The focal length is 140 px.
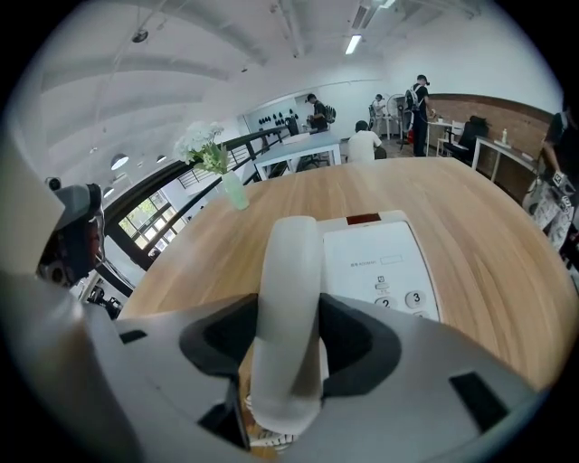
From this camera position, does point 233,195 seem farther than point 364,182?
Yes

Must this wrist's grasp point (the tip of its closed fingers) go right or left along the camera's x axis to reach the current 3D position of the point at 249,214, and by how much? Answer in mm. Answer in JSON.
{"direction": "left", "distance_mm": 109}

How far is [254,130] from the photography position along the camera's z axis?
590.9cm

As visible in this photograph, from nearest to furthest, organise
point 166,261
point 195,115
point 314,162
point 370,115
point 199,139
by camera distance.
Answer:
point 199,139, point 166,261, point 314,162, point 370,115, point 195,115

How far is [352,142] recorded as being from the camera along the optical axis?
154.4 centimetres

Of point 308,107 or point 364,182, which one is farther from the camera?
point 308,107

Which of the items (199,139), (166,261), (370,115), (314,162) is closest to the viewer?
(199,139)

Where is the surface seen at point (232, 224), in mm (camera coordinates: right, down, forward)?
(-160, -13, 376)

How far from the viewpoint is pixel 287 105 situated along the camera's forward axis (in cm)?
491.1

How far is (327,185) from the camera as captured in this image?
386 millimetres

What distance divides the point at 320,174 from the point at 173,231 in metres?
9.48

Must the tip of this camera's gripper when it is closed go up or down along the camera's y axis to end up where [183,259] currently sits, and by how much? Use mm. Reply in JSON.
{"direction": "down", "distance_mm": 33}

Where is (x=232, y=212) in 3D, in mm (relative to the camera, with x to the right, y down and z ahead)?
(-195, -59, 449)

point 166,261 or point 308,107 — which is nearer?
point 166,261

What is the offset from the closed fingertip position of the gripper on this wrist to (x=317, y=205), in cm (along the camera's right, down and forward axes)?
(7.5, -10.9, 21.6)

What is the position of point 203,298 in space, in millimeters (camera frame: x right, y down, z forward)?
(-156, 127, 209)

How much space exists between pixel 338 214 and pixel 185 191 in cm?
994.7

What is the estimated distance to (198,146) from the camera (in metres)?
0.24

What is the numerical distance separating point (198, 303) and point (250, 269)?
0.384 feet

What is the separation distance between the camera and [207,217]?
493 mm

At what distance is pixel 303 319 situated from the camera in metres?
0.07

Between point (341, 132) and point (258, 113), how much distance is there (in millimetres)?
4027

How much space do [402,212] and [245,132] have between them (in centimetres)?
742.4

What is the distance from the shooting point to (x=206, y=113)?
433.1 centimetres

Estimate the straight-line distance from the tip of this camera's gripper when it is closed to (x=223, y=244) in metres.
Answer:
0.26

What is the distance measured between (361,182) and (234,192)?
37.0cm

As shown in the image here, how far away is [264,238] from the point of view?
28.6 centimetres
